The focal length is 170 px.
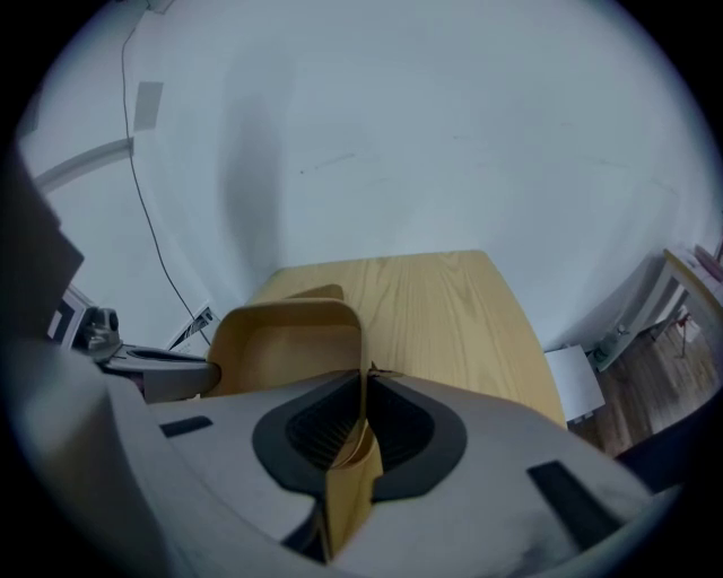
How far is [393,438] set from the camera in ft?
0.240

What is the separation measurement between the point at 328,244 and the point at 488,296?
38.0 cm

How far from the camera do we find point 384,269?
38.1 centimetres

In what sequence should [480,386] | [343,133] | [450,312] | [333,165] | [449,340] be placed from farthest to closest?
[333,165], [343,133], [450,312], [449,340], [480,386]

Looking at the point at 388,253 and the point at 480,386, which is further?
the point at 388,253

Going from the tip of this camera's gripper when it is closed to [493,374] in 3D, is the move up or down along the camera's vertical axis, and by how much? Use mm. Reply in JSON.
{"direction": "down", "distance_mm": 48}

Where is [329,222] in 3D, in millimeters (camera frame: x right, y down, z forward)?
(-83, -160, 400)

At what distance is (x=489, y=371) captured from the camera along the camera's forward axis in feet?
0.527

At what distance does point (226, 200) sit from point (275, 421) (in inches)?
24.32

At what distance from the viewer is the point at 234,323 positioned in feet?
0.506

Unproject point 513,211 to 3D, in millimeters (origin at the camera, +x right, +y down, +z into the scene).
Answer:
(326, -165, 280)

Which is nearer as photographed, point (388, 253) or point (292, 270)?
point (388, 253)

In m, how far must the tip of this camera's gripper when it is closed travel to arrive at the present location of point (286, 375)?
0.084

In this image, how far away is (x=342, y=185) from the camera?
0.338 metres

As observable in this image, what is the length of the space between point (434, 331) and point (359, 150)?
36.0 cm

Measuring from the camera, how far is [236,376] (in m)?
0.150

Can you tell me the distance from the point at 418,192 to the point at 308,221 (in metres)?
0.270

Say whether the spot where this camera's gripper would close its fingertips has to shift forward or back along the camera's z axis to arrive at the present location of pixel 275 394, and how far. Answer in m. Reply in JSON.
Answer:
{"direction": "back", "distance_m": 0.038}

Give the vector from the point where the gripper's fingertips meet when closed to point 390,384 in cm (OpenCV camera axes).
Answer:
(2.2, 0.0, -2.1)

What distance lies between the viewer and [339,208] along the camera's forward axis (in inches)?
14.65

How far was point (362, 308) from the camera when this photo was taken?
0.299m

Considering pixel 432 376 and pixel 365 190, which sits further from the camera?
pixel 365 190

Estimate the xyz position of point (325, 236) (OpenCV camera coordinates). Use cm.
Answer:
(-9.6, -13.3, 42.4)

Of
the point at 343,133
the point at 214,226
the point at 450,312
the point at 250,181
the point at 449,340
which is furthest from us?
the point at 214,226

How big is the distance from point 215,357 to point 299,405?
0.503ft

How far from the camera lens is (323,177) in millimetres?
335

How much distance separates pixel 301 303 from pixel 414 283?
233mm
